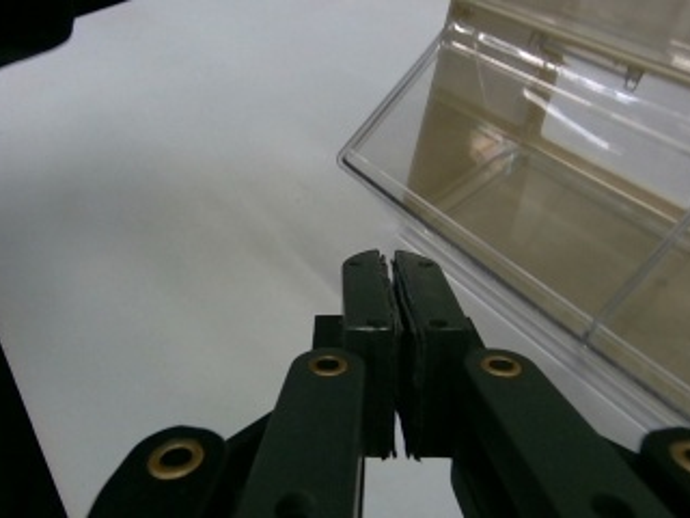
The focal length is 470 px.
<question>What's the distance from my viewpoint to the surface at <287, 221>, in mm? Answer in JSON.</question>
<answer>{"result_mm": 309}</answer>
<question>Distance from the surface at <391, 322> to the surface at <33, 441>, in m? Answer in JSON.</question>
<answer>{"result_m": 0.242}</answer>
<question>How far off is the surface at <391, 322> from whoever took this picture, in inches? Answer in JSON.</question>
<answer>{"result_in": 3.2}</answer>
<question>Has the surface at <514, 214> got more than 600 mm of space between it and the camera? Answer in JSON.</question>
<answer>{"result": false}</answer>
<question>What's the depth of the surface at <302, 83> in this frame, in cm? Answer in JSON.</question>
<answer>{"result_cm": 41.7}</answer>
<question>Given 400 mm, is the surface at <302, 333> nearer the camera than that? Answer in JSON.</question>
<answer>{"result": true}</answer>
